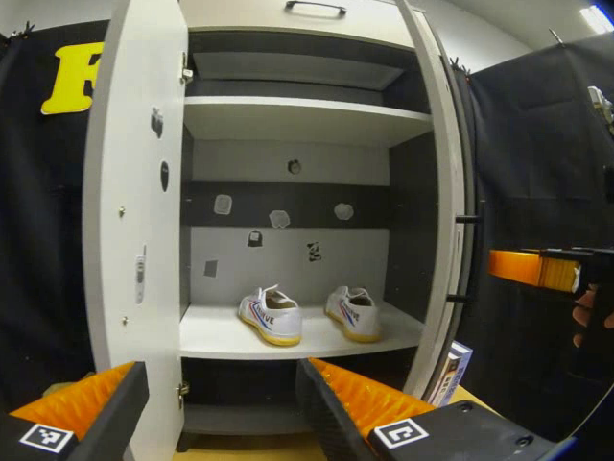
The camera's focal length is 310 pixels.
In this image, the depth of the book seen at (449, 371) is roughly 450 mm.
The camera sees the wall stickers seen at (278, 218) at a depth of 729 mm.
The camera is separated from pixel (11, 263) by 605 mm.
